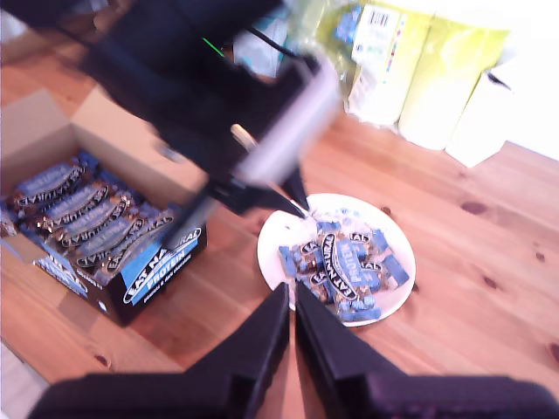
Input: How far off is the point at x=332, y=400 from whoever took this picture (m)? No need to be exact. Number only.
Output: 0.07
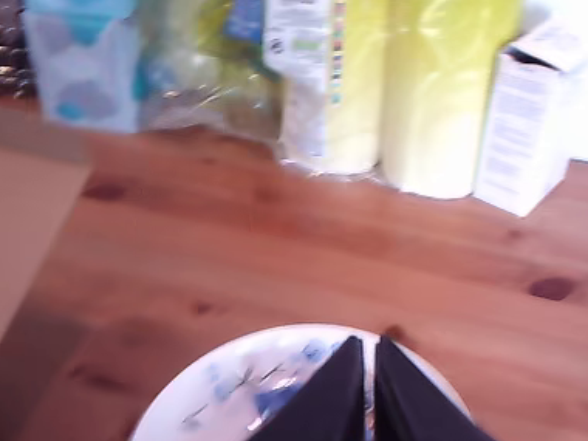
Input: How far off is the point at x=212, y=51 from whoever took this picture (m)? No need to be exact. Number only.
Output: 0.71
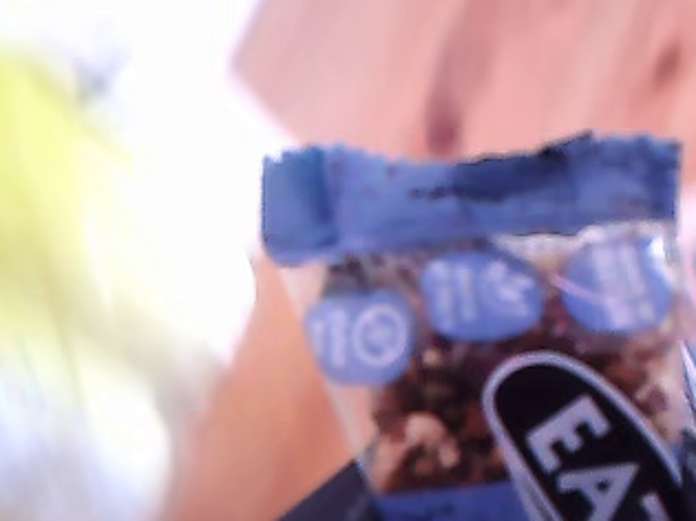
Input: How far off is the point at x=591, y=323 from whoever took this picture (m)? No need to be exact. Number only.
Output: 0.11
